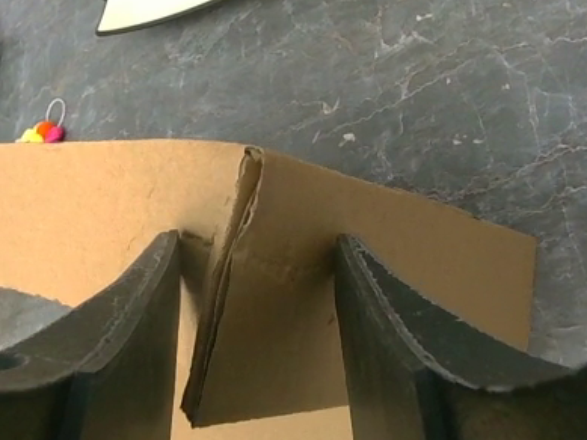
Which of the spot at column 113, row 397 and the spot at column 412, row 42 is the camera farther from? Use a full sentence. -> Of the spot at column 113, row 397 and the spot at column 412, row 42, the camera is farther from the spot at column 412, row 42.
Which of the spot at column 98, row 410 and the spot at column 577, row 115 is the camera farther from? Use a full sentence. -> Of the spot at column 98, row 410 and the spot at column 577, row 115, the camera is farther from the spot at column 577, row 115.
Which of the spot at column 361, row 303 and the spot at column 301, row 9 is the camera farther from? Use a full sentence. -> Of the spot at column 361, row 303 and the spot at column 301, row 9, the camera is farther from the spot at column 301, row 9.
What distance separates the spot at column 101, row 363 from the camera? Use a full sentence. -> From the lens, the spot at column 101, row 363 is about 7.4 cm away.
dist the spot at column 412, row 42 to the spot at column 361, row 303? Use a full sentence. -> The direct distance between the spot at column 412, row 42 and the spot at column 361, row 303 works out to 24.1 cm.
